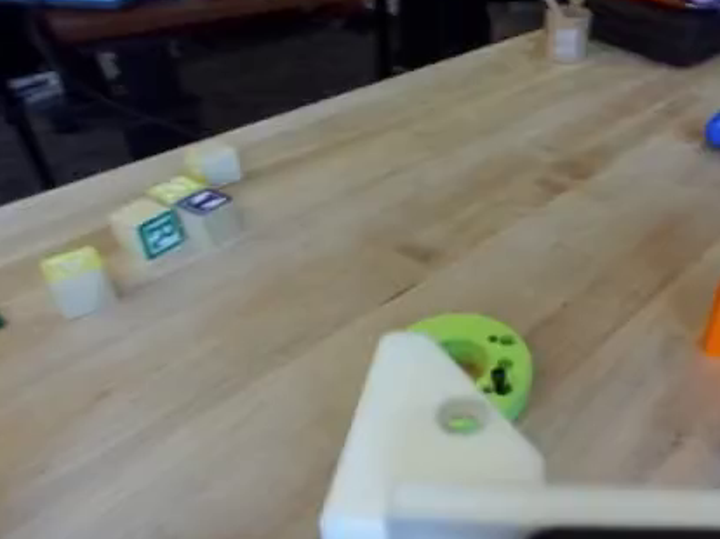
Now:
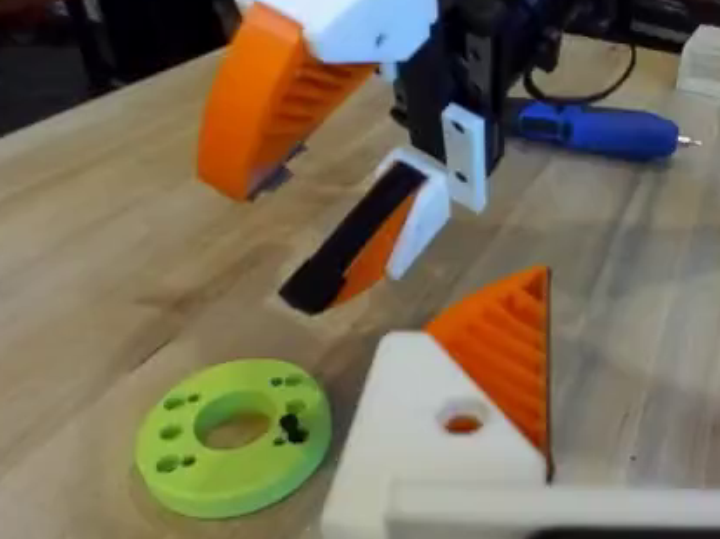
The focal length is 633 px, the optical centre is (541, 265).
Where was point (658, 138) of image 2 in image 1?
out of view
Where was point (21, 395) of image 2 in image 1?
[306, 304]
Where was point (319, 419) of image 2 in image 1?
[522, 378]
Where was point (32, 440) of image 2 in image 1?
[308, 340]
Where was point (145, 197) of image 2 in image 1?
[414, 164]
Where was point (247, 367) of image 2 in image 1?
[471, 321]
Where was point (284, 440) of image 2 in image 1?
[491, 390]
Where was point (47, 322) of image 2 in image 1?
[331, 252]
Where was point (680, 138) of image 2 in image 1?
out of view
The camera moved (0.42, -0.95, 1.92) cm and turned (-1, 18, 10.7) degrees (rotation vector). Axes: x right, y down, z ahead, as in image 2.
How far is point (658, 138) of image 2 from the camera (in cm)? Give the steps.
Same point in image 1: out of view, so can't triangulate
Depth ≈ 59.9 cm
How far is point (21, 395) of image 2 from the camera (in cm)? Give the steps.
Same point in image 1: (306, 304)
Lens distortion: small
Without the rotation = (306, 304) rotated by (1, -18, -10.7) degrees = (56, 371)
Disparity in x = 56 - 21 = 35 px
Pixels from centre = 56 - 541 = -485 px
Depth = (focal length · move right - pixels from centre · move ahead) / disparity = (633 · 0.42 - (-485) · 1.92) / 35 = (265.86 - (-931.2)) / 35 = 1197.06 / 35 = 34.2 cm
